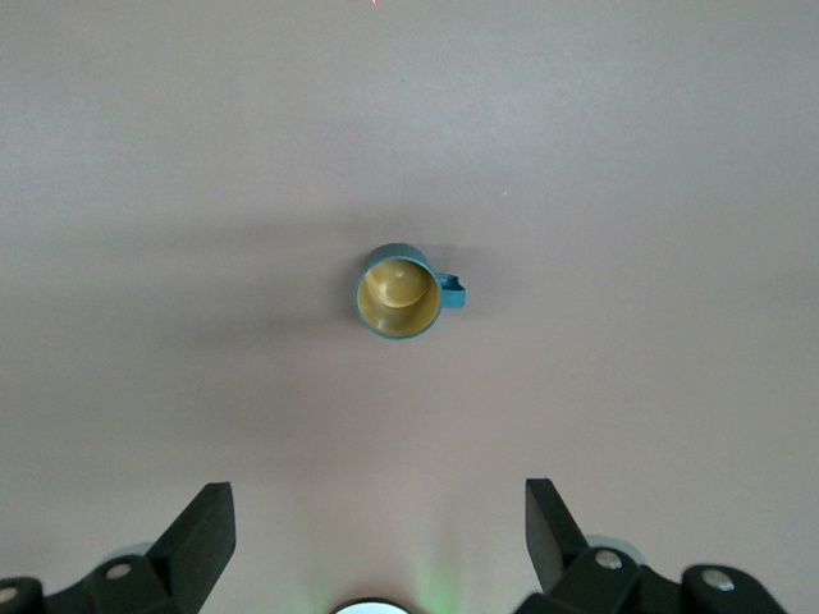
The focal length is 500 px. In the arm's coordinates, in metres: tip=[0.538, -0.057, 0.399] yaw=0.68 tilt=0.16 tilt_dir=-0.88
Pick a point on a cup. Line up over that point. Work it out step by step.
Cup: pixel (402, 294)
Where the gripper would land: (397, 265)
Offset right in the image ≈ 0.004 m
Offset up in the image ≈ -0.034 m
Image right, in the arm's axes = (cos(yaw), sin(yaw)) = (cos(0.68), sin(0.68)) = (0.778, 0.629)
Image up, in the arm's axes = (-sin(yaw), cos(yaw)) = (-0.629, 0.778)
Move = offset right × image right + offset up × image up = 0.004 × (0.778, 0.629) + (-0.034) × (-0.629, 0.778) = (0.024, -0.024) m
Goal = tip + move = (0.538, -0.057) + (0.024, -0.024) = (0.562, -0.081) m
Distance to move = √(0.024² + (-0.024)²) = 0.034 m
Lined up before moving (within 0.02 m)? 0.034 ≥ 0.02, so no
